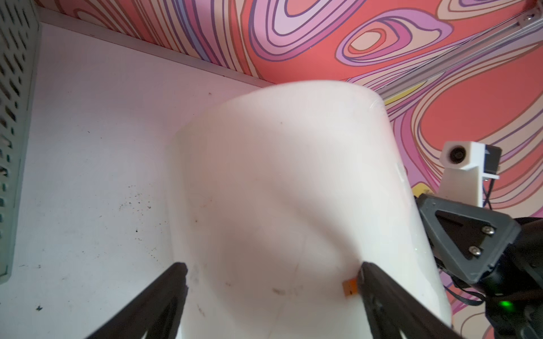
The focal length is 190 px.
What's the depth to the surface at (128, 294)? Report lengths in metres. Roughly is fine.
0.22 metres.
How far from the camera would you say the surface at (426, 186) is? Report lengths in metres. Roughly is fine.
0.56 metres.
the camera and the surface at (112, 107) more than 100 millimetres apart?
Yes.
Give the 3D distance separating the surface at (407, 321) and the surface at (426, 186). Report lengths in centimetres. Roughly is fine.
65 centimetres.
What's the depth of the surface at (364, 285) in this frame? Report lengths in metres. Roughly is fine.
0.09 metres.
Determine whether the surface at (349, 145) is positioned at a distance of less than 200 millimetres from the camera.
Yes.
